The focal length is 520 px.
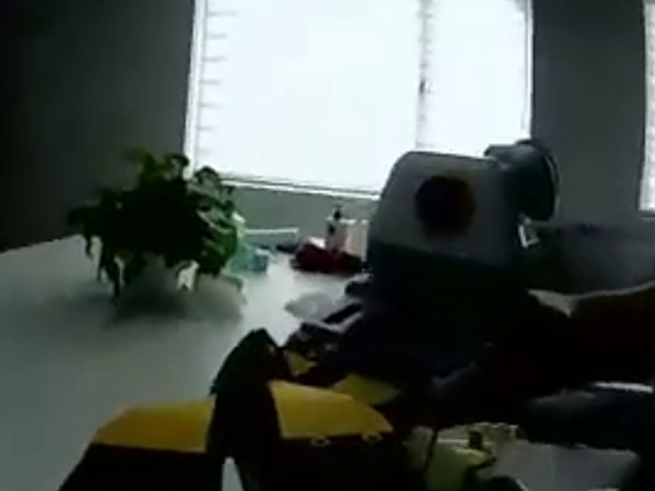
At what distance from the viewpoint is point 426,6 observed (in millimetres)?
2356

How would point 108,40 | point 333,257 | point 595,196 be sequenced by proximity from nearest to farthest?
1. point 333,257
2. point 595,196
3. point 108,40

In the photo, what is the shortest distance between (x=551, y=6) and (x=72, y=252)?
2382 millimetres

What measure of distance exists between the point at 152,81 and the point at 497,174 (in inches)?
106.67

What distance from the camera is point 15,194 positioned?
279.6cm

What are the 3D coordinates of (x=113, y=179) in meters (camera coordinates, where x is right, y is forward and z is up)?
(-1.204, 2.723, 0.356)

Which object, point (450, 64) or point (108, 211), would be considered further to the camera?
point (450, 64)

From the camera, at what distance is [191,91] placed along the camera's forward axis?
2.566 meters

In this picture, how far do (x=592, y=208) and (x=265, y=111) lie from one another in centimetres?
176.8

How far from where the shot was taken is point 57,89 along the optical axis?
2668mm

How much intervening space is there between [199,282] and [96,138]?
1.950 metres

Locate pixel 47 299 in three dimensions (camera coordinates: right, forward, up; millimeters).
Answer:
(-624, 1049, -143)

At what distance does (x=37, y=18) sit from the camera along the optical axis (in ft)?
8.562

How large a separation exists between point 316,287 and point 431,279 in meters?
1.222

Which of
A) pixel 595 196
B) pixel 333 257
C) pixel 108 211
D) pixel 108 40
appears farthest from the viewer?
pixel 108 40

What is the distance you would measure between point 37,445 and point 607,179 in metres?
2.552

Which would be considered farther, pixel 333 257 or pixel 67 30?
pixel 67 30

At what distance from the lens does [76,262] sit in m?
1.374

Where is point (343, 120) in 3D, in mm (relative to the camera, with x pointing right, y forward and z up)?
(87, 2536, 618)

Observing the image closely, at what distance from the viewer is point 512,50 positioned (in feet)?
7.598

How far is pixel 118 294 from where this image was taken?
106.2cm

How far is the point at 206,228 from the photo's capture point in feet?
3.646

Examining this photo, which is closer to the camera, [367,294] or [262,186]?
[367,294]
